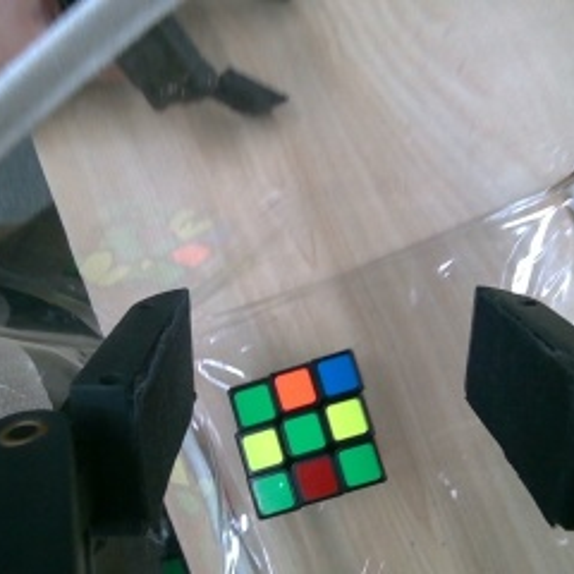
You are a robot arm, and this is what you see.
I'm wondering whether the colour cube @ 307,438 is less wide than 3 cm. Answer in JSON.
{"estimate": false}
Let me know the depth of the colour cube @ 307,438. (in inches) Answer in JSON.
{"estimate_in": 8.5}
